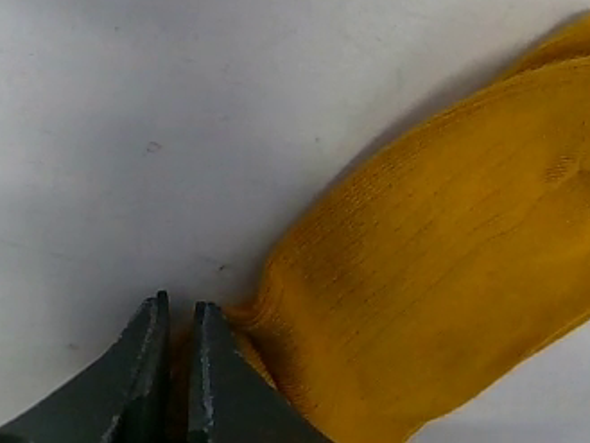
distance from camera to the mustard-orange sock at (520, 246) (cm)? Round it. Use a full sentence.
Answer: The mustard-orange sock at (520, 246) appears at a camera distance of 17 cm.
what depth is the surface at (438, 99) at
In cm, please. Round it. Use a full sentence.
Answer: The surface at (438, 99) has a depth from the camera of 15 cm.
Can you tell how far the surface at (122, 289) is from the camera (cm)? Round it. Use a full sentence.
Answer: The surface at (122, 289) lies at roughly 14 cm from the camera.
What distance is the surface at (546, 359) from the camera at (cm)? Round it. Use a full sentence.
Answer: The camera sees the surface at (546, 359) at a depth of 21 cm.
